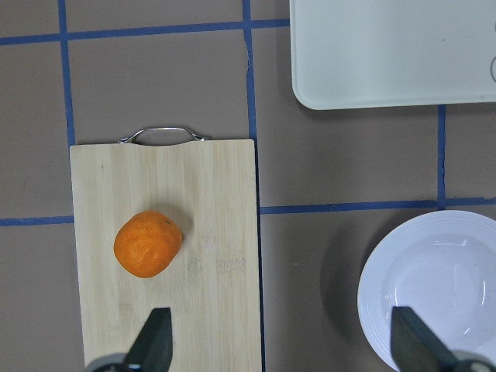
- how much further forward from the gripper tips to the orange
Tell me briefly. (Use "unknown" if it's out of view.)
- About 25.6 centimeters.
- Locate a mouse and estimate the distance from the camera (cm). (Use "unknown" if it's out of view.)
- unknown
